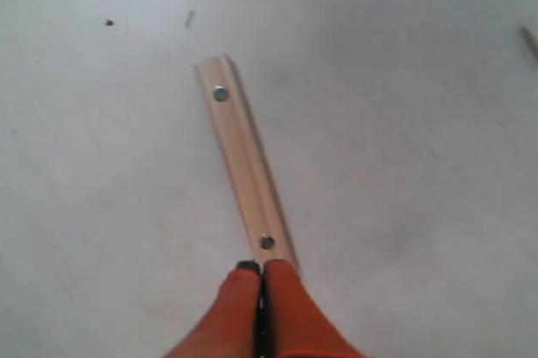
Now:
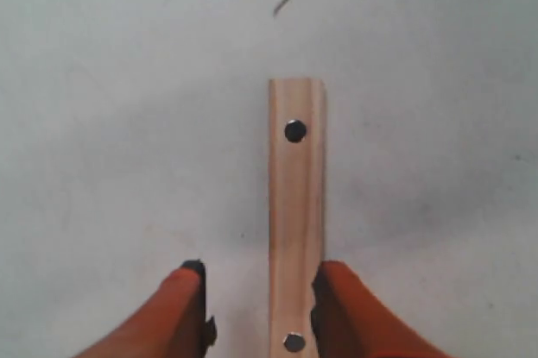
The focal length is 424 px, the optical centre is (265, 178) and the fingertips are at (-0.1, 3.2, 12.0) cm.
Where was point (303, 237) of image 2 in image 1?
[251, 170]
